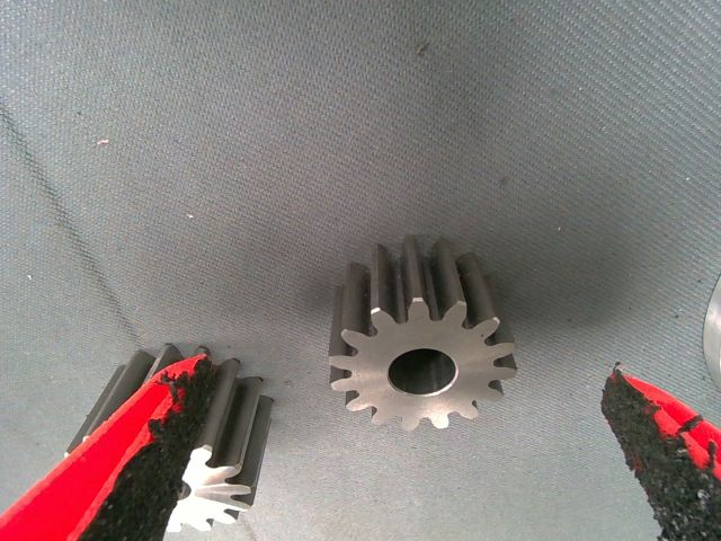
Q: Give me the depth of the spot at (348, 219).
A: 4.2 in.
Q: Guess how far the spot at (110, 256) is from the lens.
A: 4.3 in.
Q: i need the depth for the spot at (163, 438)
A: 2.9 in.
